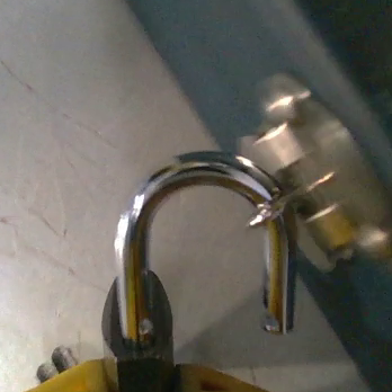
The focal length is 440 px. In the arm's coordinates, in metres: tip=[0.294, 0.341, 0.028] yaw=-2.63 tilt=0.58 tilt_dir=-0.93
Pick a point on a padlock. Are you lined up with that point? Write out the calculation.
Padlock: at (142, 323)
Where the gripper would land: (146, 390)
Gap right in the image ≈ 0.002 m
Gap up in the image ≈ 0.015 m
Image right, in the arm's axes = (cos(yaw), sin(yaw)) = (cos(-2.63), sin(-2.63)) = (-0.872, -0.490)
Image up, in the arm's axes = (-sin(yaw), cos(yaw)) = (0.490, -0.872)
Move = gap right · image right + gap up · image up = 0.002 · (-0.872, -0.490) + 0.015 · (0.490, -0.872) = (0.006, -0.014) m
Target = tip + move = (0.294, 0.341) + (0.006, -0.014) = (0.300, 0.327) m
Length of the move = √(0.006² + (-0.014)²) = 0.015 m
Lined up (within 0.02 m)? 0.015 < 0.02, so yes
